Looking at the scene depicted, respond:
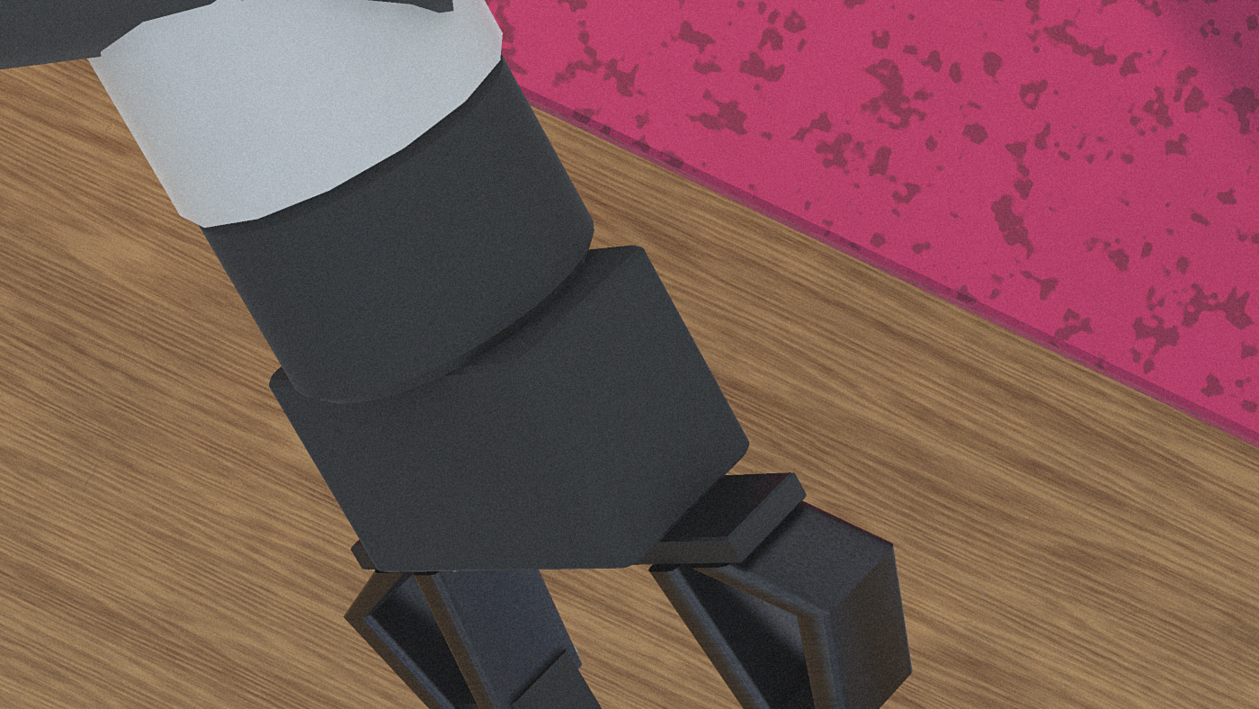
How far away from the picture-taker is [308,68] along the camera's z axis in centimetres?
75.1

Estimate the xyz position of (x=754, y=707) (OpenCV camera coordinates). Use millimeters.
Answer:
(24, 66, 797)

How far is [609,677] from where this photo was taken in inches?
76.98

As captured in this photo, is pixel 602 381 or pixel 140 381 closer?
pixel 602 381

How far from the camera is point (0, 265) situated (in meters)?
1.959

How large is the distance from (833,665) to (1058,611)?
119.3 cm

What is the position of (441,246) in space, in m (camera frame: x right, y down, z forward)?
(-0.034, -0.019, 0.767)

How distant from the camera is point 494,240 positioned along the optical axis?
771mm

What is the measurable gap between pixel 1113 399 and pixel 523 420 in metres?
1.209

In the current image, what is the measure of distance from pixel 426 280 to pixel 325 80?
0.139 feet

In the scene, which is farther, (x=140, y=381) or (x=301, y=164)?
(x=140, y=381)

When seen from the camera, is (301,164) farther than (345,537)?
No

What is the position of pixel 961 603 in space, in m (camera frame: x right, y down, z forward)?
(0.154, 0.115, 1.956)

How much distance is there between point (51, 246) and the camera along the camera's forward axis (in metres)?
1.959

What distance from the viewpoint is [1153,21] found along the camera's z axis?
3.646 feet

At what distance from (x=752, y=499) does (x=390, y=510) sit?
0.079 meters

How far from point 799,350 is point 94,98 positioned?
0.347m

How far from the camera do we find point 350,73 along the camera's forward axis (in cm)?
75.2

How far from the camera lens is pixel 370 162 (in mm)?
758

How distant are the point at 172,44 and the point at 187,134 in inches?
0.74

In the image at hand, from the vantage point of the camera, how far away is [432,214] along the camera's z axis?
76.5 cm
